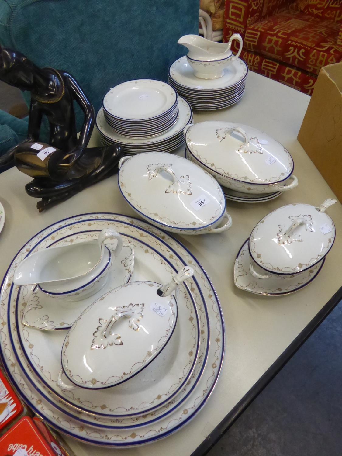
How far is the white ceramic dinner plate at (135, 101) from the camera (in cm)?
81.3
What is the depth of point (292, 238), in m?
0.533
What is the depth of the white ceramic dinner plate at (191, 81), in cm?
93.8
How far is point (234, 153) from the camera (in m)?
0.652
